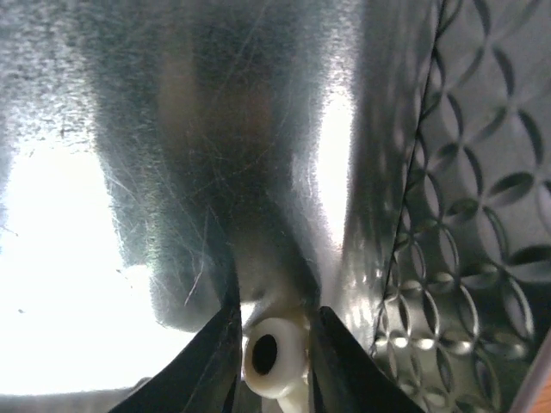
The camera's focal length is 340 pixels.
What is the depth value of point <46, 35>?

roughly 6.0 centimeters

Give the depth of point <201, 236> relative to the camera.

roughly 8.3 centimeters

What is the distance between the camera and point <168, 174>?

roughly 7.5 centimeters

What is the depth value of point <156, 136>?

roughly 7.1 centimeters

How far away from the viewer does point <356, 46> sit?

roughly 7.0 centimeters

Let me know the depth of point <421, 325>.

roughly 8.1 centimeters

